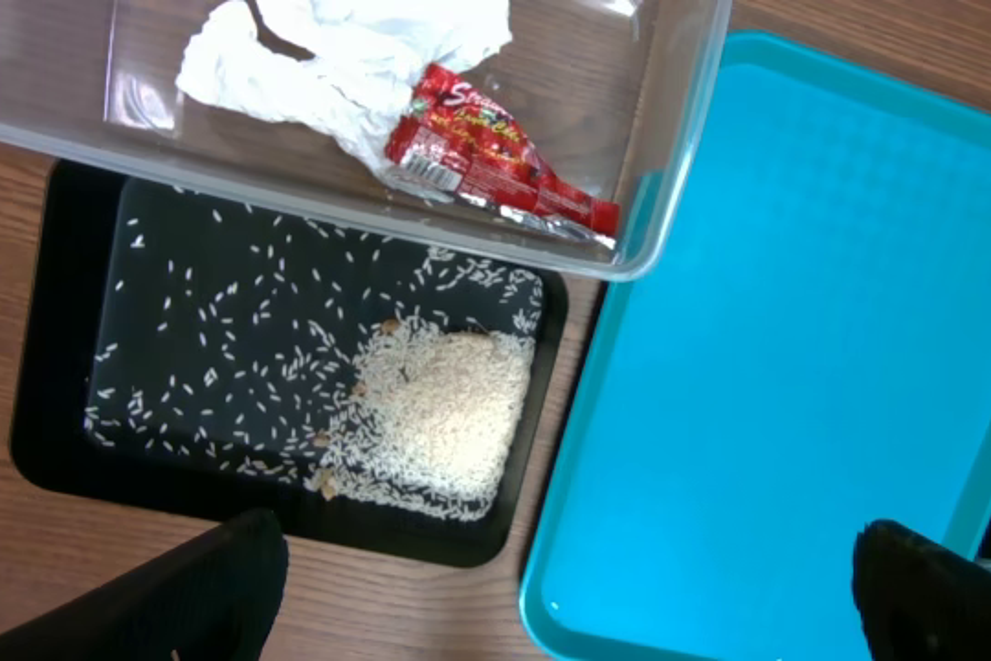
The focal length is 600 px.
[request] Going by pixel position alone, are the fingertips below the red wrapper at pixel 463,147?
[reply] Yes.
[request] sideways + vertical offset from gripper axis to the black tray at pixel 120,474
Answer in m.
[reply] 0.269 meters left, then 0.158 meters down.
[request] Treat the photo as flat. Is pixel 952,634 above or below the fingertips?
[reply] Below.
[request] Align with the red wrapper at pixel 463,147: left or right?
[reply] Left.
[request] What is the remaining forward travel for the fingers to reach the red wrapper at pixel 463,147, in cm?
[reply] 26.5 centimeters.
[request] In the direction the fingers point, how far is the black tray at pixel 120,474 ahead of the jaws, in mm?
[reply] 206 millimeters.
